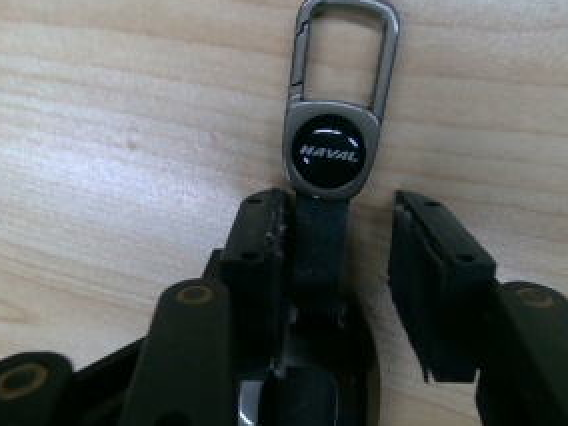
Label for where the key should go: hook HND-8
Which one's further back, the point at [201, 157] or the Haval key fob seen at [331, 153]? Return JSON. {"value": "point at [201, 157]"}
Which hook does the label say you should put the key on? HND-8
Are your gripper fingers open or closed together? Your gripper fingers are open, with a gap between them.
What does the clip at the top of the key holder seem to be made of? Grey metal
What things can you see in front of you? A keychain with a metal clip and a dark strap, attached to a glossy black object, lies on a pale wood-grain surface between your gripper fingers.
